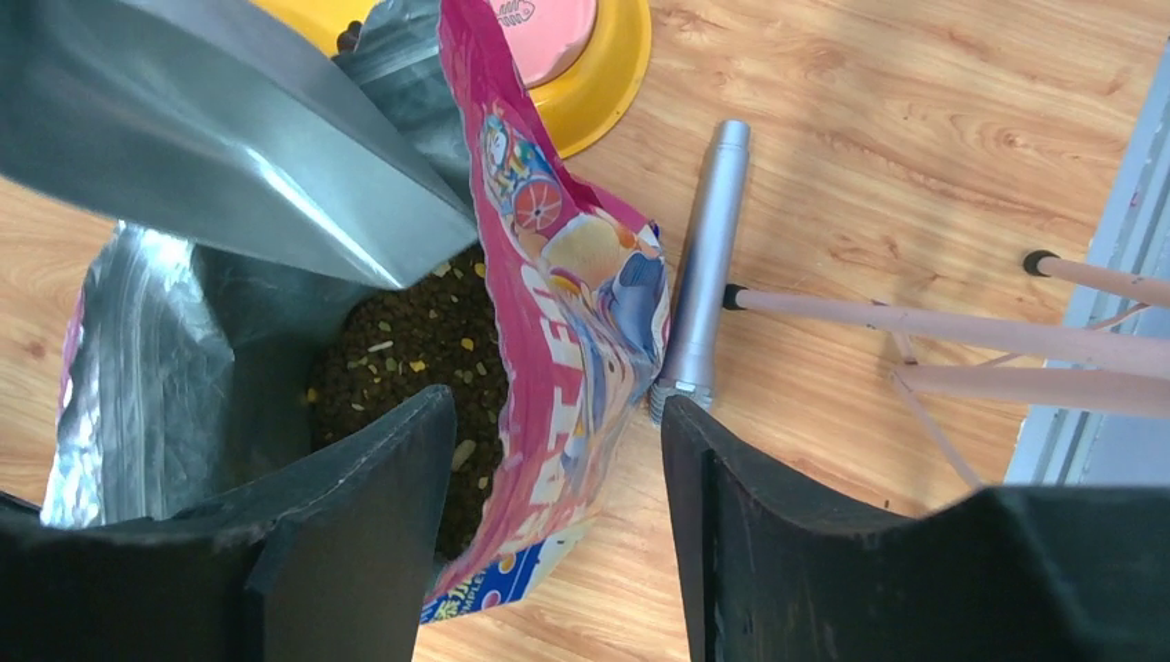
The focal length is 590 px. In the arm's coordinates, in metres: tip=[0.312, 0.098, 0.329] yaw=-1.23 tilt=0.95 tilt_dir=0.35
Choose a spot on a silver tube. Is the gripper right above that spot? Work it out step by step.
Silver tube: at (689, 366)
Spot straight below the gripper: (558, 396)
Offset right in the picture ≈ 0.076 m
Offset up in the picture ≈ 0.009 m
Picture right, in the arm's axes = (cos(yaw), sin(yaw)) = (cos(-1.23), sin(-1.23)) = (0.334, -0.942)
Picture up, in the arm's axes = (-sin(yaw), cos(yaw)) = (0.942, 0.334)
Move = offset right * picture right + offset up * picture up = 0.076 * (0.334, -0.942) + 0.009 * (0.942, 0.334) = (0.034, -0.069) m
Target = tip + move = (0.312, 0.098) + (0.034, -0.069) = (0.346, 0.029) m
Distance to move = sqrt(0.034^2 + (-0.069)^2) = 0.077 m
Lined up (within 0.02 m)? 0.077 >= 0.02, so no
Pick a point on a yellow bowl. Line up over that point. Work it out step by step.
Yellow bowl: at (582, 99)
Spot straight below the gripper: (558, 396)
Offset right in the picture ≈ 0.001 m
Offset up in the picture ≈ 0.207 m
Picture right, in the arm's axes = (cos(yaw), sin(yaw)) = (cos(-1.23), sin(-1.23)) = (0.334, -0.942)
Picture up, in the arm's axes = (-sin(yaw), cos(yaw)) = (0.942, 0.334)
Move = offset right * picture right + offset up * picture up = 0.001 * (0.334, -0.942) + 0.207 * (0.942, 0.334) = (0.195, 0.068) m
Target = tip + move = (0.312, 0.098) + (0.195, 0.068) = (0.507, 0.166) m
Distance to move = sqrt(0.195^2 + 0.068^2) = 0.207 m
Lined up before the move (within 0.02 m)? 0.207 >= 0.02, so no
